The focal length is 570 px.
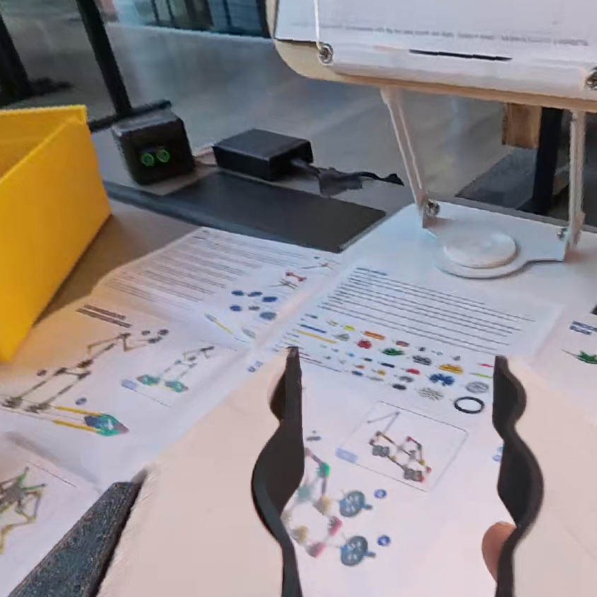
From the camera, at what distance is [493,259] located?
475 mm

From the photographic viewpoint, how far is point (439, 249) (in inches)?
20.06

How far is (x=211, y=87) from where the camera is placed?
4114 mm

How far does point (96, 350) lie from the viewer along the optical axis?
18.44 inches

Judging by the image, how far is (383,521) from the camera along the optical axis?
283mm

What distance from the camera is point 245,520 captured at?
8.4 centimetres

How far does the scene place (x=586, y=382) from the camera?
0.343 metres

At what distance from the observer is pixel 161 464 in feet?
0.326

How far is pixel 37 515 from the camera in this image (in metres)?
0.335
